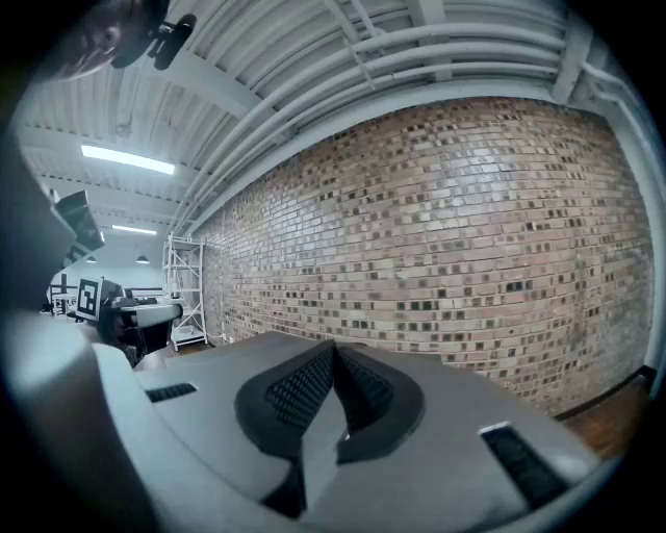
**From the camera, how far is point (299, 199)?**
1.26m.

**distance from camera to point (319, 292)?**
1.10m.

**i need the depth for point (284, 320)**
1.27m.

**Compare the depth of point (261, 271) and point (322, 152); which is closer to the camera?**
Point (322, 152).

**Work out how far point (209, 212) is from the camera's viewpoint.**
2.42m.

